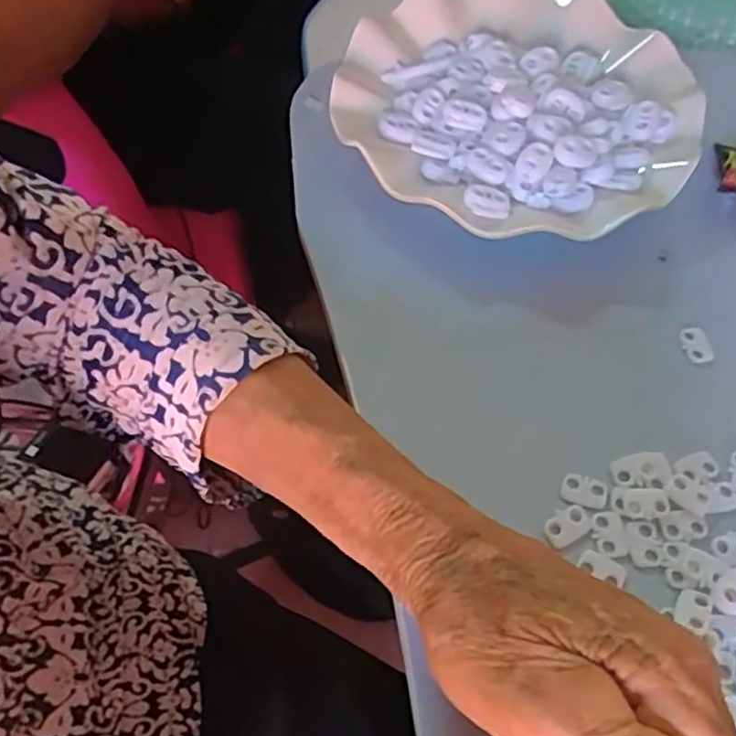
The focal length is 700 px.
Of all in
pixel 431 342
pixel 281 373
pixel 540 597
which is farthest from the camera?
pixel 431 342

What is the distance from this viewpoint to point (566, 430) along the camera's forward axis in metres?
0.36

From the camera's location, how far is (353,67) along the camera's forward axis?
0.38 m

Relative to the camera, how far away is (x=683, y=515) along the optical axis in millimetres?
260

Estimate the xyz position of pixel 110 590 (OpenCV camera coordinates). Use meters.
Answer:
(-0.133, 0.116, 0.367)

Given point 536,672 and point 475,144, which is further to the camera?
point 475,144

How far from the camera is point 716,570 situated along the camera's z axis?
0.806ft

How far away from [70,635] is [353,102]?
29.1cm

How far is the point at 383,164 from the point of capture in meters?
0.34

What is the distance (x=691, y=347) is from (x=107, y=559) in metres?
0.31

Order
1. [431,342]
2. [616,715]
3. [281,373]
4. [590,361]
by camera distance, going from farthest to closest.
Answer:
1. [431,342]
2. [590,361]
3. [281,373]
4. [616,715]

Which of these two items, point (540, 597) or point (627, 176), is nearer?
point (540, 597)

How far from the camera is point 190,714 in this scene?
1.159ft

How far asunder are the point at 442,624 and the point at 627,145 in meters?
0.27

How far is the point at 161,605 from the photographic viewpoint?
0.38 m

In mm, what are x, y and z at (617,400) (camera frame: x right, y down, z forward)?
(124, 16, 335)

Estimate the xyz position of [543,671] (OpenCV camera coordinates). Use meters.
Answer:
(0.042, 0.073, 0.160)

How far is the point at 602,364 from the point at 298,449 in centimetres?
16.4

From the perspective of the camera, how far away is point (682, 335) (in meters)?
0.31

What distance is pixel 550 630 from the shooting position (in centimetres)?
16.5

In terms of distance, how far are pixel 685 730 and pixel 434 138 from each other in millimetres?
284

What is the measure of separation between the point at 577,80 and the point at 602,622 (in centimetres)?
30.3

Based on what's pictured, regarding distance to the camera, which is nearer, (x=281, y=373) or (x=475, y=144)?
(x=281, y=373)
